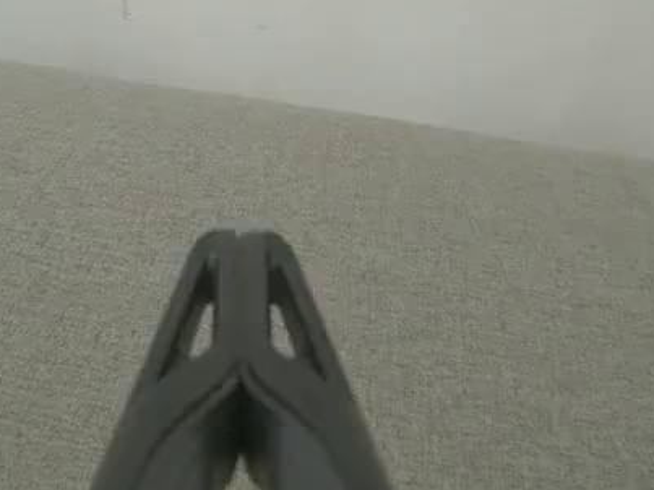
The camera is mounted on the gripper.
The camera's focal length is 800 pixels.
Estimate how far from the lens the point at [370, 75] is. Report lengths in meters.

0.600 m

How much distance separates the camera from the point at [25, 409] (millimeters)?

268 mm

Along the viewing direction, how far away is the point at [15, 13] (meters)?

0.598 m

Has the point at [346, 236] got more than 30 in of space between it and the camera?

No

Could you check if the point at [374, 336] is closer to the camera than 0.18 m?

No

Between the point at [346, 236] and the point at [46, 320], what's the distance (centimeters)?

13.8 cm

